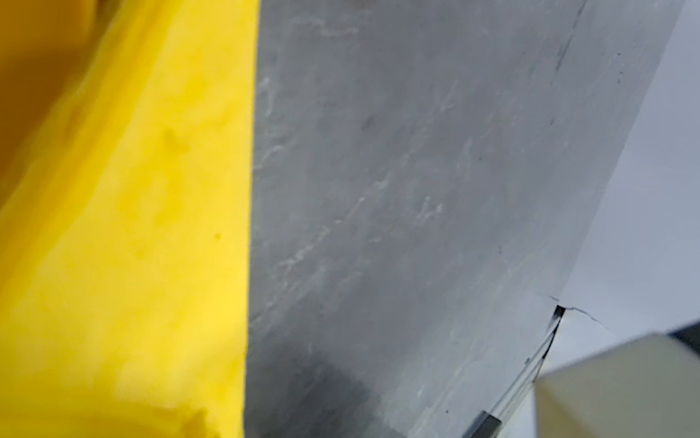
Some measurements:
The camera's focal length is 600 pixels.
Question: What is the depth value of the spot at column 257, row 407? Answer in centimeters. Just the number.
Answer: 13.5

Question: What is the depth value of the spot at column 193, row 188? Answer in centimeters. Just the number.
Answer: 7.3

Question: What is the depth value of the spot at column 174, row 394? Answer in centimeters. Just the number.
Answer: 8.3

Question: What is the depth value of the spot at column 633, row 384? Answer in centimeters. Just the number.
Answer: 10.0

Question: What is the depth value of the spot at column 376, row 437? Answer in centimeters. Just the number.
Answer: 23.5

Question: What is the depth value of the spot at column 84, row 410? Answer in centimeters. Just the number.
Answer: 6.9

